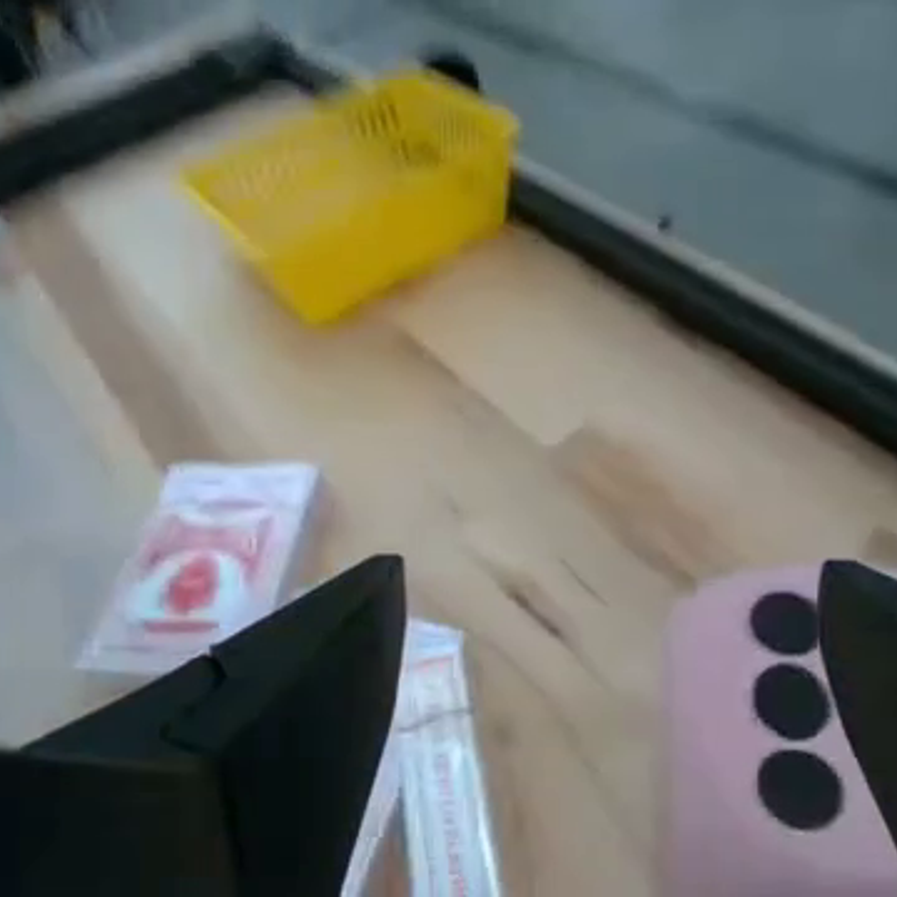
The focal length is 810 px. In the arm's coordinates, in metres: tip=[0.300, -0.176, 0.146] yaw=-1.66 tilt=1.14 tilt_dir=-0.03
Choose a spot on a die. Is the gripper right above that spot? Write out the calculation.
Die: pixel (786, 723)
Spot straight below the gripper: below the image
Error right in the image ≈ 0.034 m
Error up in the image ≈ 0.018 m
Image right, in the arm's axes = (cos(yaw), sin(yaw)) = (cos(-1.66), sin(-1.66)) = (-0.089, -0.996)
Image up, in the arm's axes = (-sin(yaw), cos(yaw)) = (0.996, -0.089)
Move = error right × image right + error up × image up = 0.034 × (-0.089, -0.996) + 0.018 × (0.996, -0.089) = (0.015, -0.035) m
Target = tip + move = (0.300, -0.176) + (0.015, -0.035) = (0.315, -0.211) m
Distance to move = √(0.015² + (-0.035)²) = 0.038 m
Lined up (within 0.02 m)? 0.038 ≥ 0.02, so no
